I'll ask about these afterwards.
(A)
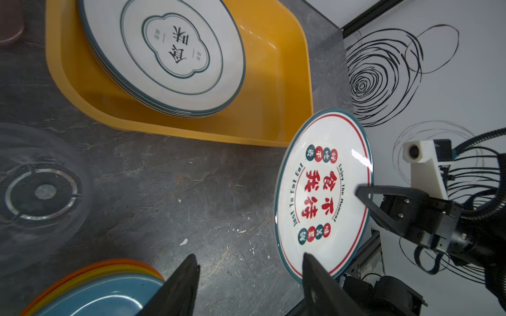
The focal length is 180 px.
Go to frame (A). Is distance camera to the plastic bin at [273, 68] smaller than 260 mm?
no
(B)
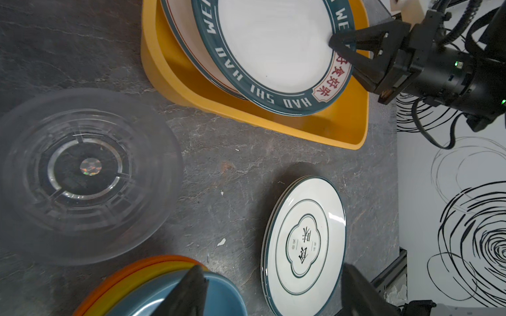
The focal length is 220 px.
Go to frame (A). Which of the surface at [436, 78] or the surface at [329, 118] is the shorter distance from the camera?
the surface at [329, 118]
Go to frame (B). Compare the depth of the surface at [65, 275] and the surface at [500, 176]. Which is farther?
the surface at [500, 176]
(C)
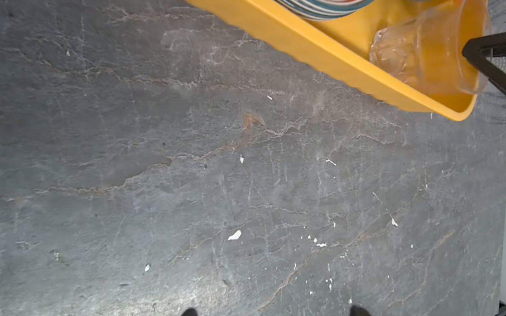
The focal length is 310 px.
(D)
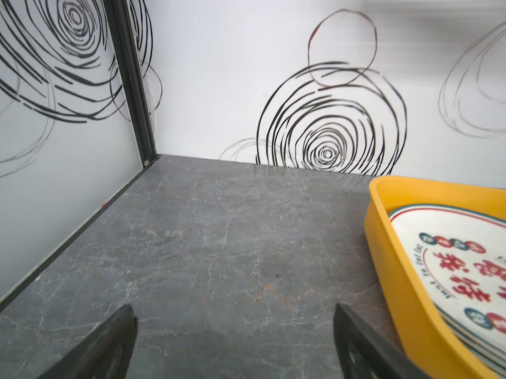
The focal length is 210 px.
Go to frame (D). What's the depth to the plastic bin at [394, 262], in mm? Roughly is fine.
204 mm
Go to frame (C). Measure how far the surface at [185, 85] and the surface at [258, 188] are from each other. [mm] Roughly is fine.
93 mm
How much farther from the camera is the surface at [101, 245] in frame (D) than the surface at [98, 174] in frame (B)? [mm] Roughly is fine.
66 mm
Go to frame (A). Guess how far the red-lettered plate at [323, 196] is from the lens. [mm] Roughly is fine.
227 mm
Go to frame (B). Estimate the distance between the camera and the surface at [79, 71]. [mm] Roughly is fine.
189 mm
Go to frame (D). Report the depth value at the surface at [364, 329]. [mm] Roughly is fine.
78 mm
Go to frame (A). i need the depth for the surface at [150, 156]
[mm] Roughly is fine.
231 mm
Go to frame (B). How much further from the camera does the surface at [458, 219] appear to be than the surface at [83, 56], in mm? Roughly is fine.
400 mm
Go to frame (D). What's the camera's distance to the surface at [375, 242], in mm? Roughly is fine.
253 mm
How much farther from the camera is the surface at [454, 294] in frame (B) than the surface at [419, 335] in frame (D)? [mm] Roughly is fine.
438 mm
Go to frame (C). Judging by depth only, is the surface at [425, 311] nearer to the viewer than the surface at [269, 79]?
no
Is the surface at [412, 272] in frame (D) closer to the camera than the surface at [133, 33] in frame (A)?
yes
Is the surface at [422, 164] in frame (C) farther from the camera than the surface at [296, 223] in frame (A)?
yes
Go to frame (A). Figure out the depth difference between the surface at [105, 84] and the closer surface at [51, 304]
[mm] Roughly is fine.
96 mm
